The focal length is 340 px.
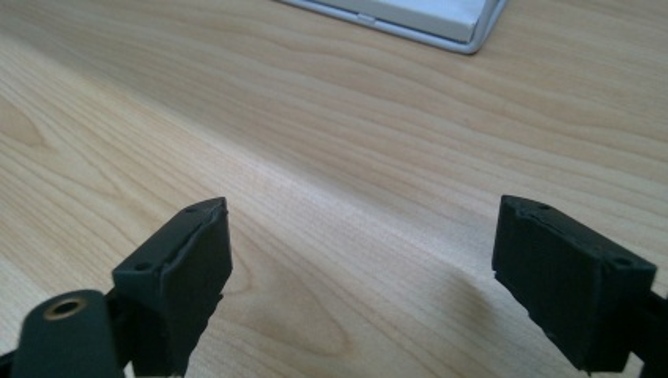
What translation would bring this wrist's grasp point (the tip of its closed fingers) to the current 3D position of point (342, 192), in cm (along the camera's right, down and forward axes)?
(-0.5, -0.5, 2.1)

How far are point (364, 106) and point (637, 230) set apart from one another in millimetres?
113

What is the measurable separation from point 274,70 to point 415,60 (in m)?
0.071

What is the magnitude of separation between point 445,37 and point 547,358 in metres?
0.144

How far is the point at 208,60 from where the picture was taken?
179 mm

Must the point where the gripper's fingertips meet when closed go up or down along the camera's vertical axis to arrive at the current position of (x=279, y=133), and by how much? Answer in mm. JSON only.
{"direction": "up", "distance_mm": 31}

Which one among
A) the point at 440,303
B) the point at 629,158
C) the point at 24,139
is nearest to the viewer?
the point at 440,303

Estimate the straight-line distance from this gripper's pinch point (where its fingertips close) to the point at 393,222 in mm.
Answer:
20

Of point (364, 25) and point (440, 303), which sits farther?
point (364, 25)

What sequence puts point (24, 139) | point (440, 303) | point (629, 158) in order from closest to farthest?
point (440, 303)
point (629, 158)
point (24, 139)

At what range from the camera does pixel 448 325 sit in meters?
0.107

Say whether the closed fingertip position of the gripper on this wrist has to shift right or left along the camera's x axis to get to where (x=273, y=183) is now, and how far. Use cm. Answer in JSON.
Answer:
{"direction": "left", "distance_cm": 3.3}

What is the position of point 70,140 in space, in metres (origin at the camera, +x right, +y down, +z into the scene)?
(-0.120, -0.022, 0.154)

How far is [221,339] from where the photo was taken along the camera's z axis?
4.25 inches

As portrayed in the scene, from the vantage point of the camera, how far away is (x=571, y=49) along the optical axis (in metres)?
0.171

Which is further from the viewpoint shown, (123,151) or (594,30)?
(594,30)

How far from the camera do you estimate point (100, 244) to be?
127mm

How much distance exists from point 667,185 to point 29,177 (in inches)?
10.05

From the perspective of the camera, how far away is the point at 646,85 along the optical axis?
0.155 m

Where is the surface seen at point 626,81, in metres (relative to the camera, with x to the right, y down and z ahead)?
(0.135, -0.050, 0.157)

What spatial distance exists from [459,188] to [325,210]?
52 millimetres

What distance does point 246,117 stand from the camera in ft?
0.513

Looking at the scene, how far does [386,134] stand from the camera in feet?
0.482

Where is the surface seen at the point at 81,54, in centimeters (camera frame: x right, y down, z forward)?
(-14.0, -7.4, 18.8)

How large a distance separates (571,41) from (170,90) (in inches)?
8.01

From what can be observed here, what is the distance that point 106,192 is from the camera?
139mm

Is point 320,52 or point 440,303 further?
point 320,52
